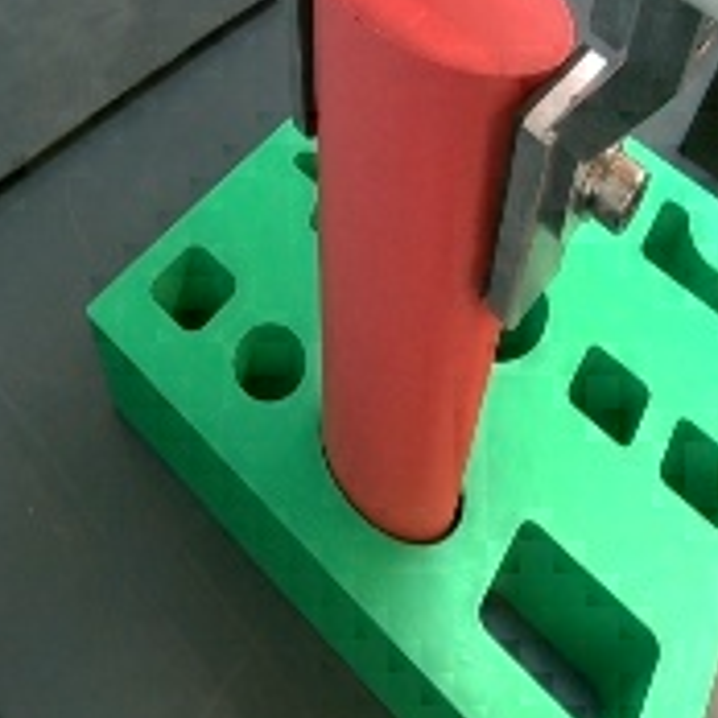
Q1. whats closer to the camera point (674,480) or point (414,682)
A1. Point (414,682)

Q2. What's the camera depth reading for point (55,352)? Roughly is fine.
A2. 29 cm

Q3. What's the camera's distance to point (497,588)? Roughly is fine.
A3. 26 cm

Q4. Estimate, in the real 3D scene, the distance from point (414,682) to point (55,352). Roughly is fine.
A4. 19 cm

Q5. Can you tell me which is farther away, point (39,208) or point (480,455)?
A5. Point (39,208)

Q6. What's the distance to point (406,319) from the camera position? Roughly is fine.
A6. 15 cm

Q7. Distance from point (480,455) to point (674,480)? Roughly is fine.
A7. 10 cm

